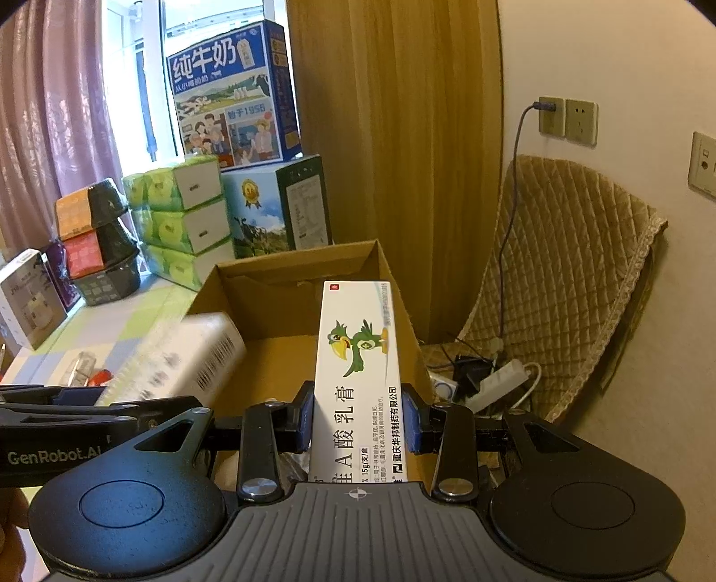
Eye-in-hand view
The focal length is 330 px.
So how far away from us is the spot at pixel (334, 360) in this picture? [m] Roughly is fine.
Somewhere near 0.14 meters.
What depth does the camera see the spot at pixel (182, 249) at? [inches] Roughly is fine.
About 22 inches.
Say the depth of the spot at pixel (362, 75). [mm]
585 millimeters from the camera.
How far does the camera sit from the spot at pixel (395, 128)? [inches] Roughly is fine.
I'd say 26 inches.
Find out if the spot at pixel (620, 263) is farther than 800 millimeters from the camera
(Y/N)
N.
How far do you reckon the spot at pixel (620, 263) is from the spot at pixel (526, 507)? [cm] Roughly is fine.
54 centimeters or so.
